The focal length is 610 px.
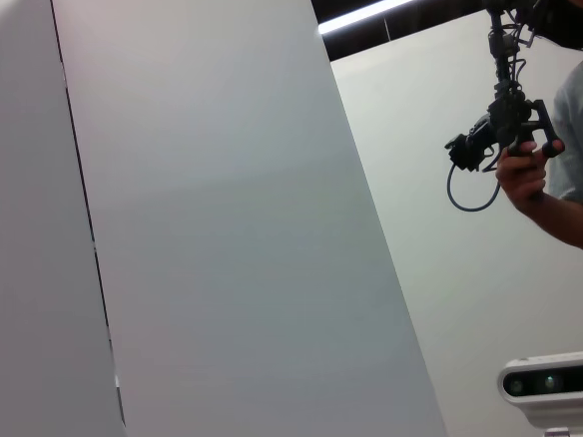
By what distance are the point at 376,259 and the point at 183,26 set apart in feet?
1.579

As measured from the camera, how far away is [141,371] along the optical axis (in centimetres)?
86.9

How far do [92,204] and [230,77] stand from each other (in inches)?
11.31

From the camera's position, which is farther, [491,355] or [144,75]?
[491,355]

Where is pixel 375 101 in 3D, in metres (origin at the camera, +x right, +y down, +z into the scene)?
(0.445, -0.620, 3.215)

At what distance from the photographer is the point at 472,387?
104.42 inches

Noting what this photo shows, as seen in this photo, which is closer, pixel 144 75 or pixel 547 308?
pixel 144 75

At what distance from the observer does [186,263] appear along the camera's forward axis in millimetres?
895

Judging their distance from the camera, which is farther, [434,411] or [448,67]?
[448,67]

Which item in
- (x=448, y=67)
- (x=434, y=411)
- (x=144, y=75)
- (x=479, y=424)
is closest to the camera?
(x=434, y=411)

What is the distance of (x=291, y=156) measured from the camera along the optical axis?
90.7 centimetres

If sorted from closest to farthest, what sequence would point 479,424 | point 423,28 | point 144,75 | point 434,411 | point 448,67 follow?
point 434,411 < point 144,75 < point 479,424 < point 448,67 < point 423,28

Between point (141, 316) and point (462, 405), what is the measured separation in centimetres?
210.3

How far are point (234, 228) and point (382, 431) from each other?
0.348m

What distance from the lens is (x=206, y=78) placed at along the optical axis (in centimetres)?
95.0

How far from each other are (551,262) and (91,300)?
2.372m

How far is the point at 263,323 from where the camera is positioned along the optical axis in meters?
0.863

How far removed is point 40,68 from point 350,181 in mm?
499

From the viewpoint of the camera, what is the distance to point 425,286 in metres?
2.838

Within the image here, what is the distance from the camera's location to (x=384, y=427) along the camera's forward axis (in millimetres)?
815

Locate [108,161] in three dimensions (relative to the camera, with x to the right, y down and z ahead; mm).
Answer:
(-283, -89, 943)

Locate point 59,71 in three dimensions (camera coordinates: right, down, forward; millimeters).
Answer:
(-369, -235, 975)

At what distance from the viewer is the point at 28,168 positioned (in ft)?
2.727
